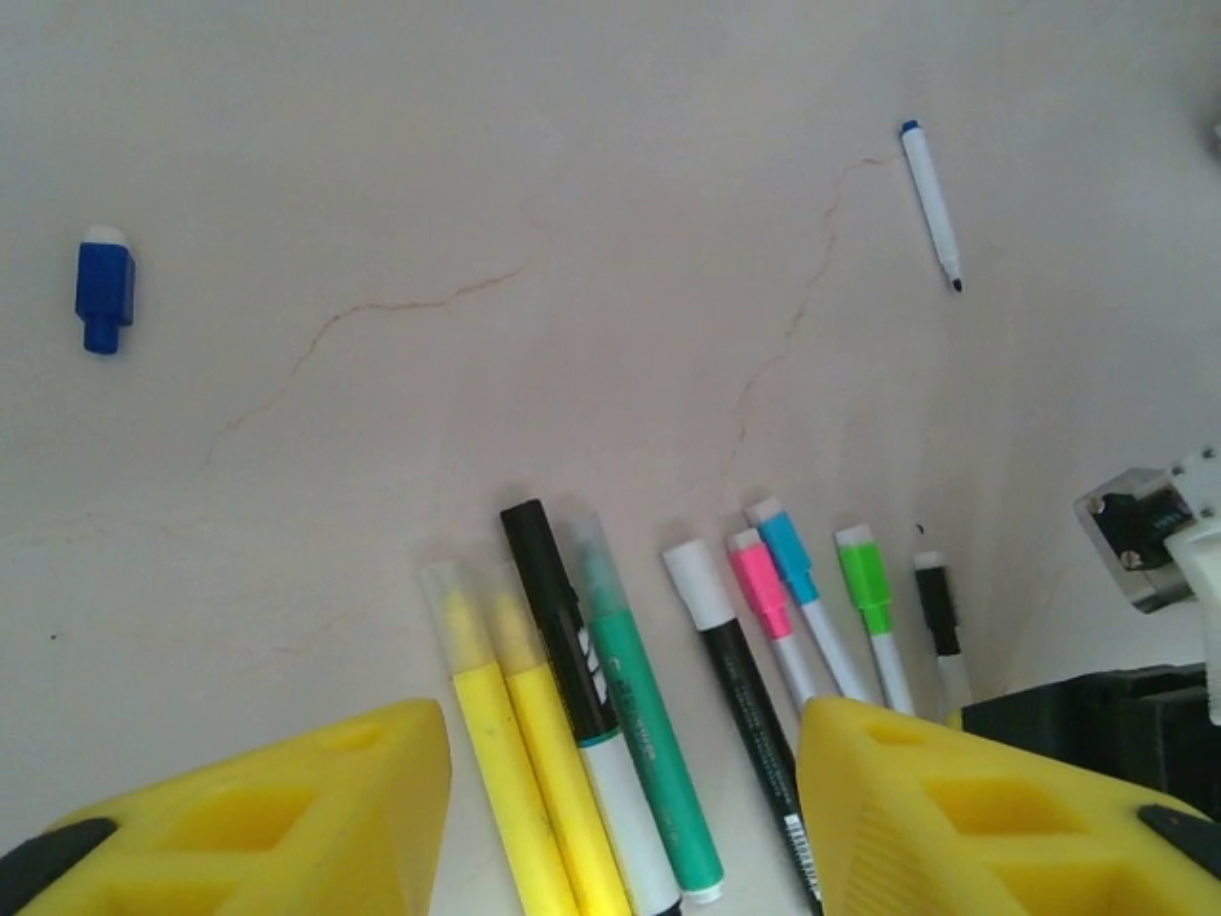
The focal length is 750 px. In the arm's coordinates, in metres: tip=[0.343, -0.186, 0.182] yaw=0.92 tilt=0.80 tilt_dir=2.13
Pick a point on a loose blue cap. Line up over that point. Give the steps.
Loose blue cap: pixel (103, 291)
Where the gripper would land: (457, 702)
Offset right in the picture: about -0.113 m
Offset up in the picture: about 0.122 m
Picture right, in the arm's axes = (cos(yaw), sin(yaw)) = (cos(0.92), sin(0.92)) = (0.606, 0.796)
Picture up, in the arm's axes = (-sin(yaw), cos(yaw)) = (-0.796, 0.606)
Move = offset right * picture right + offset up * picture up = -0.113 * (0.606, 0.796) + 0.122 * (-0.796, 0.606) = (-0.166, -0.016) m
New position = tip + move = (0.343, -0.186) + (-0.166, -0.016) = (0.177, -0.202) m
Distance to move = sqrt((-0.166)^2 + (-0.016)^2) = 0.167 m
Lined up to begin with (within 0.02 m)? 0.167 >= 0.02, so no
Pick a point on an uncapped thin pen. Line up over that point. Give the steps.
Uncapped thin pen: pixel (930, 205)
Where the gripper would land: (457, 702)
Offset right in the picture: about 0.213 m
Offset up in the picture: about 0.222 m
Picture right, in the arm's axes = (cos(yaw), sin(yaw)) = (cos(0.92), sin(0.92)) = (0.606, 0.796)
Picture up, in the arm's axes = (-sin(yaw), cos(yaw)) = (-0.796, 0.606)
Move = offset right * picture right + offset up * picture up = 0.213 * (0.606, 0.796) + 0.222 * (-0.796, 0.606) = (-0.048, 0.304) m
New position = tip + move = (0.343, -0.186) + (-0.048, 0.304) = (0.295, 0.118) m
Distance to move = sqrt((-0.048)^2 + 0.304^2) = 0.308 m
Lined up to begin with (within 0.02 m)? 0.308 >= 0.02, so no
